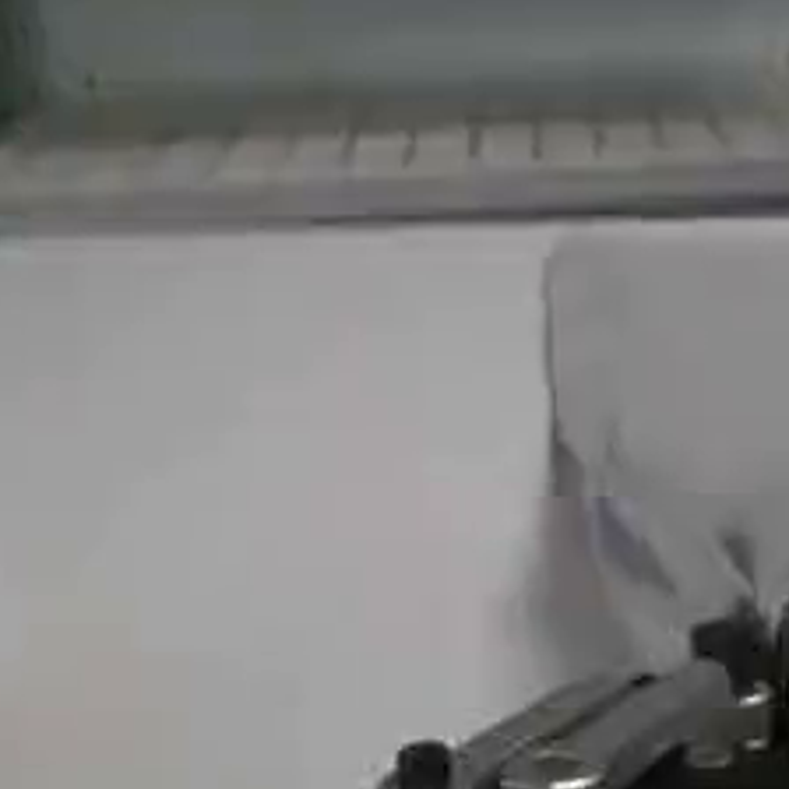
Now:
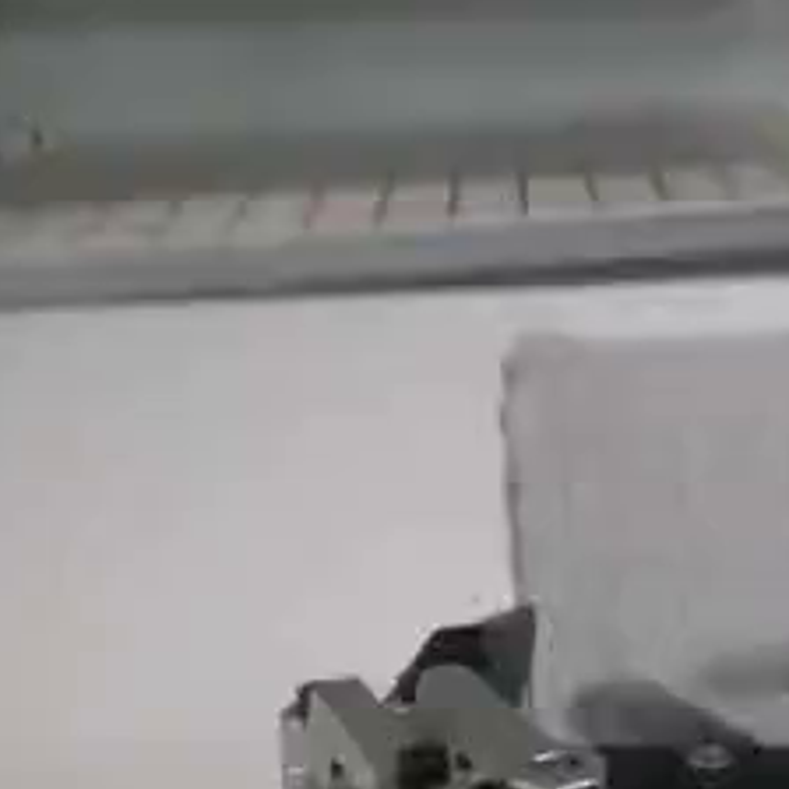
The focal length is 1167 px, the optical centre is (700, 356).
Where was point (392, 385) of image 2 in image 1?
[441, 295]
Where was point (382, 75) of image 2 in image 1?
[405, 30]
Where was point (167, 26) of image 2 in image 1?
out of view
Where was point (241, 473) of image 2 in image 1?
[330, 356]
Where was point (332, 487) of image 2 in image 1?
[402, 366]
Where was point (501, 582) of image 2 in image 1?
[533, 430]
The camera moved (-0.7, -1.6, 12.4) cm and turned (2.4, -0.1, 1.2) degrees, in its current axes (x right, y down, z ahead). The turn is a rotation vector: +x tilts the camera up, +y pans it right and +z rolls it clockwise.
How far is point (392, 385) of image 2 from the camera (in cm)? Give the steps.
Match in image 1: (441, 295)
Lens distortion: small
Without the rotation = (441, 295) rotated by (-2.4, 0.1, -1.2) degrees = (443, 349)
Shift in x = 443 − 392 = 51 px
Pixels from centre = 443 − 700 = -257 px
Depth = (focal length × move right − pixels from centre × move ahead) / shift = (1167 × (-0.7) − (-257) × 12.4) / 51 = (-816.9 − (-3186.8)) / 51 = 2369.9 / 51 = 46.5 cm
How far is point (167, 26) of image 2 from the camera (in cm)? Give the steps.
Match in image 1: out of view, so can't triangulate
Estimated depth ≈ 118.8 cm
